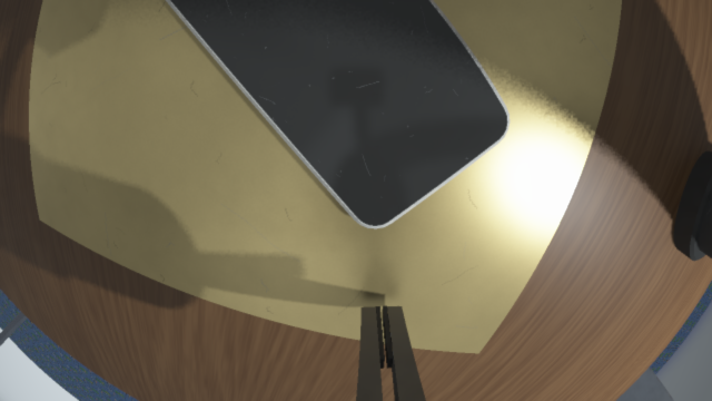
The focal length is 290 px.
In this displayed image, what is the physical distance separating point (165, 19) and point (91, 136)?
0.241 feet

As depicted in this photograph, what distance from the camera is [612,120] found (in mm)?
104

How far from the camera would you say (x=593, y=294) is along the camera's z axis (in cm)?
14.5

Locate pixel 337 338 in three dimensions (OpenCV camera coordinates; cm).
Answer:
(-1.0, 7.7, 15.0)

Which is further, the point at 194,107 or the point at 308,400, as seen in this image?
the point at 308,400

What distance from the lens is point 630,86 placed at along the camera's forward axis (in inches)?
3.81

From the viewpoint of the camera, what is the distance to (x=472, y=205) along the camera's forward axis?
0.388 ft

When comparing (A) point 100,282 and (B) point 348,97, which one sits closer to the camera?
(B) point 348,97

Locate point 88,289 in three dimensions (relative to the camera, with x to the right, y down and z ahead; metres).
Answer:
(-0.202, 0.067, 0.147)

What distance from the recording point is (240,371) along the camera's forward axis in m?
0.17

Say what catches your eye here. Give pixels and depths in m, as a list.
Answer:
- phone (359,91): 0.094 m

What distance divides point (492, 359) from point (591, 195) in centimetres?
12.2

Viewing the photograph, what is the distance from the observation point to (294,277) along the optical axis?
5.18 inches

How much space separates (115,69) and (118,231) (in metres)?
0.09

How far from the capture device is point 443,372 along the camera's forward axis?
0.538ft

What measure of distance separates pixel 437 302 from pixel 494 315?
0.04m

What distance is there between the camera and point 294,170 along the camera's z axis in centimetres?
11.3
